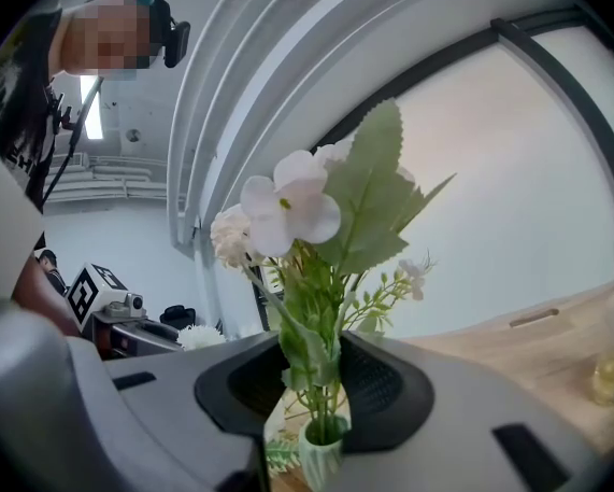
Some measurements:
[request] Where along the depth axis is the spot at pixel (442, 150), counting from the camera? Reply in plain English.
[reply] I'd estimate 53.1 cm.
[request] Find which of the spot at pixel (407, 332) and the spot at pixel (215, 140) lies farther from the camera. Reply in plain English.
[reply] Farther: the spot at pixel (215, 140)
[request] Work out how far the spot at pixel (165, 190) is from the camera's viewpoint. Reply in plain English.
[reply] The depth is 196.5 cm.
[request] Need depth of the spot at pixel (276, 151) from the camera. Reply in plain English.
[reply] Close to 96.6 cm.
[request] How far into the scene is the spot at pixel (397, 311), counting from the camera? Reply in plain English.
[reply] About 72.7 cm from the camera.
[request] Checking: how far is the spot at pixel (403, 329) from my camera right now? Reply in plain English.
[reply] Approximately 69.6 cm.
